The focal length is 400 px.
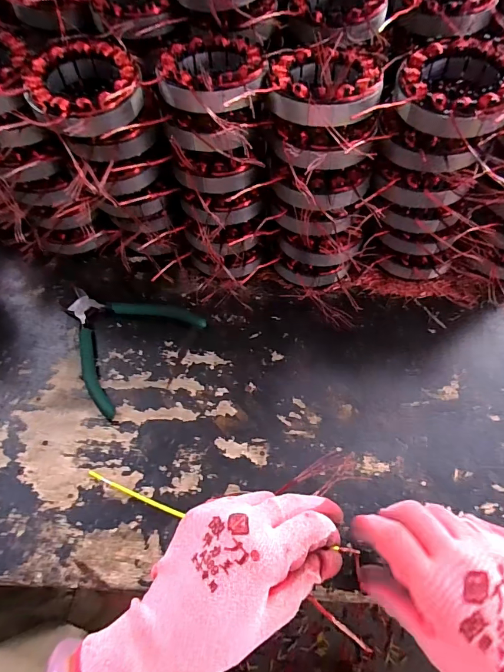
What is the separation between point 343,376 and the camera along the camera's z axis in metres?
0.372

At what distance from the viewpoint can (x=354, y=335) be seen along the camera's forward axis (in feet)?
1.274

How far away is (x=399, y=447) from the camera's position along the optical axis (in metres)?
0.338

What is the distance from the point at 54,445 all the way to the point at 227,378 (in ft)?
0.521

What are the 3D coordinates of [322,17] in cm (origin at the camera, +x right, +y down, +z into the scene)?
(6.1, -27.6, 34.6)

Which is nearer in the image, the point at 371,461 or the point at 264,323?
the point at 371,461

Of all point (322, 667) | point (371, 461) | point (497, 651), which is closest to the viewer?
point (497, 651)

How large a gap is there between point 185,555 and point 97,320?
0.251 metres

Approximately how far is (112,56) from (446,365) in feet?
1.280

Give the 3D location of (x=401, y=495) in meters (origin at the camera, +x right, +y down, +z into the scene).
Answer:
(0.118, 0.127, 0.316)

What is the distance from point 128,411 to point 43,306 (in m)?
0.160

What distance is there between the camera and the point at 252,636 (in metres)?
0.216

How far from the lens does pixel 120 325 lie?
407 millimetres

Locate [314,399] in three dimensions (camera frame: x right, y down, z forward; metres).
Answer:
(0.056, 0.058, 0.362)

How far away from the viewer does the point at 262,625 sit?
0.220 meters

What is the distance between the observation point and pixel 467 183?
325mm

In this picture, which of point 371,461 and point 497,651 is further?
point 371,461

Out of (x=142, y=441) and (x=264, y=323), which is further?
(x=264, y=323)

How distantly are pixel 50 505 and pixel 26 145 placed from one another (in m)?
0.306

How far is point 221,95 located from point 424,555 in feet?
1.092

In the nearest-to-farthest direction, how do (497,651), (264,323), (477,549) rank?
(497,651) < (477,549) < (264,323)

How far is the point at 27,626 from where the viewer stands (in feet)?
1.225

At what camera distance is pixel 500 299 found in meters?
0.405
